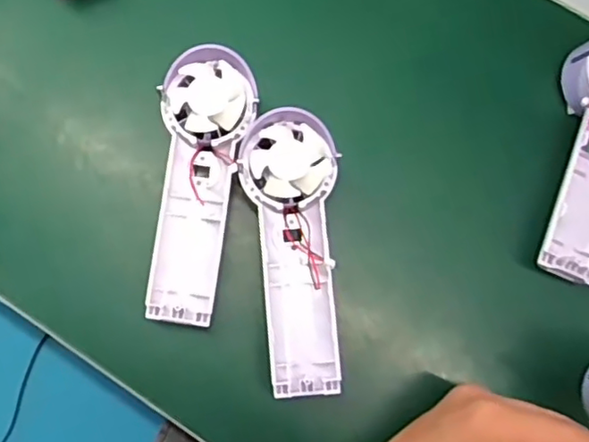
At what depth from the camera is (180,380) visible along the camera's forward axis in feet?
1.354

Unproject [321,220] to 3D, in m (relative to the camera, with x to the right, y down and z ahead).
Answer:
(0.015, -0.002, 0.401)

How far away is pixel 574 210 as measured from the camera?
1.391 feet

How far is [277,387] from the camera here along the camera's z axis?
0.384 m

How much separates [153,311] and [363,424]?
0.509 ft

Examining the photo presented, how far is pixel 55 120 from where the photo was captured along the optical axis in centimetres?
44.1

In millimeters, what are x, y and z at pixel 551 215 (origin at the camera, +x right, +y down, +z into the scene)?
(167, -5, 422)

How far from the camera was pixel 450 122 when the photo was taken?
458 millimetres

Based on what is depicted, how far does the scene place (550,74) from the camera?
17.98 inches

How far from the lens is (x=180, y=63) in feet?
1.278

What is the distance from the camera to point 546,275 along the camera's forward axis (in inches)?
16.79

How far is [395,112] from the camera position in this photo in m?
0.455

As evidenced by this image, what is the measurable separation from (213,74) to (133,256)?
0.469ft

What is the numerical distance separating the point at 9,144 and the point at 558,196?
1.260ft

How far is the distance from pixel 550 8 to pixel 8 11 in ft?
1.329

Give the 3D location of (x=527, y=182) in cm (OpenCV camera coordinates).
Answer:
(15.7, -2.8, 43.6)
